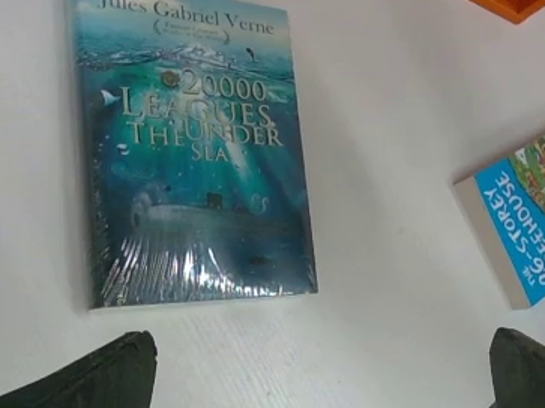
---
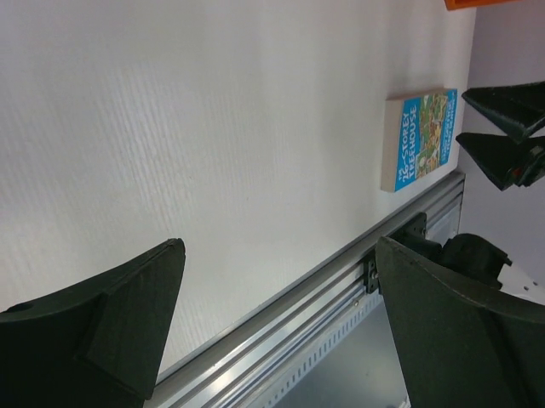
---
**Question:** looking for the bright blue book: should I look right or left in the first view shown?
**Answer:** Left.

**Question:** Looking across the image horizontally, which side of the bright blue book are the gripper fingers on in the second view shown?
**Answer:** Left.

